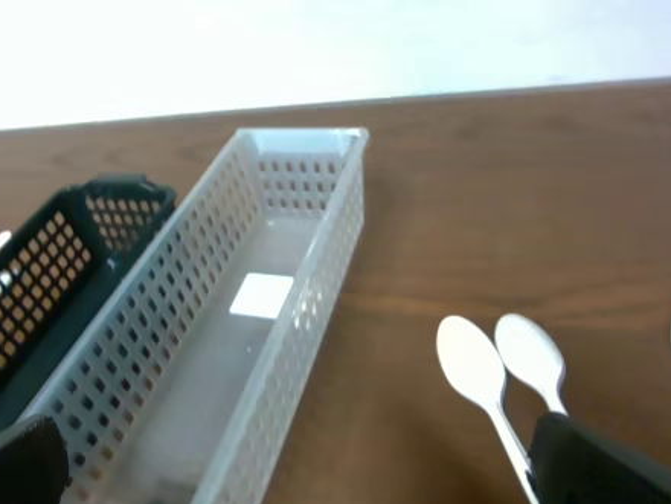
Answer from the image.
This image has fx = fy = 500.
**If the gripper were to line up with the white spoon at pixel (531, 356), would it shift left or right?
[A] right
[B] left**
[A]

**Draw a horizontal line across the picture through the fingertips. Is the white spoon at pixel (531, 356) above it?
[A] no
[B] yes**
[B]

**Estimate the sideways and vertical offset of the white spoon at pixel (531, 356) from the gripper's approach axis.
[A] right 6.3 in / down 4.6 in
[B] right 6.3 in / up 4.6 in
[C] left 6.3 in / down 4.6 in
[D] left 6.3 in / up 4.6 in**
[A]

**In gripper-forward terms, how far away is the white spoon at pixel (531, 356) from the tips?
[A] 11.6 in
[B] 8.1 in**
[B]

